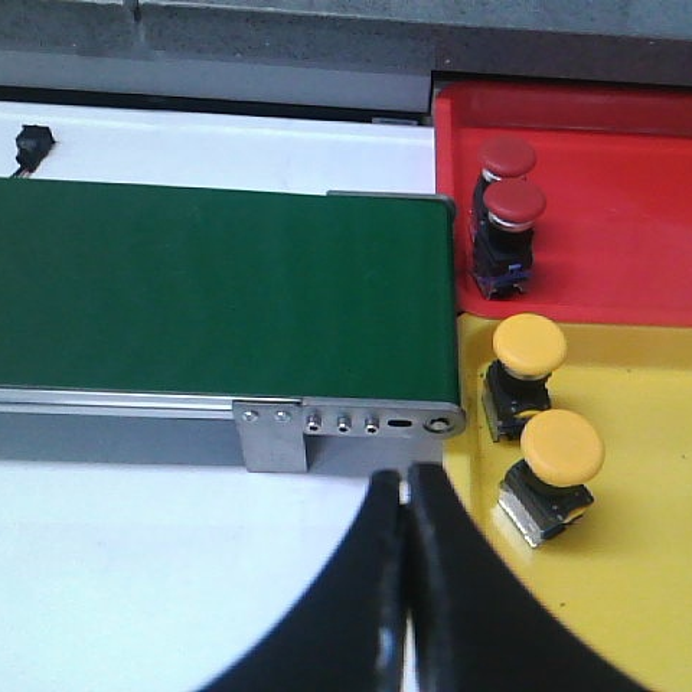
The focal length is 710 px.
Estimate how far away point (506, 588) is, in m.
0.078
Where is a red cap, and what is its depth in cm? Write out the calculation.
Position in the image: (509, 157)
Edges: (479, 157), (535, 157)
Size in pixels = 535 − 479 = 56 px
True size ≈ 3.5 cm
Distance from the camera = focal length × true size ÷ size in pixels = 710 × 3.5 ÷ 56 = 44.4 cm
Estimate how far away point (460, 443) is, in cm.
37.6
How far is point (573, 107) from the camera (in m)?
0.574
